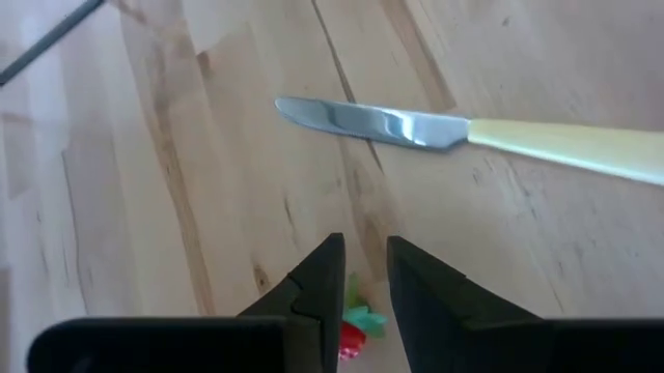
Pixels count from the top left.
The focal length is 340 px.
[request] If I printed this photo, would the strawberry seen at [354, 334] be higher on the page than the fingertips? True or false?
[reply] False.
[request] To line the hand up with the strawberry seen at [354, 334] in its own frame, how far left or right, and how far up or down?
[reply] Left 0.2 cm, then down 4.9 cm.
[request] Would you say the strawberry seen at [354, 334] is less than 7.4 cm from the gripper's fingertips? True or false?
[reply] True.
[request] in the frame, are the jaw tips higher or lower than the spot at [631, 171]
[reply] Lower.
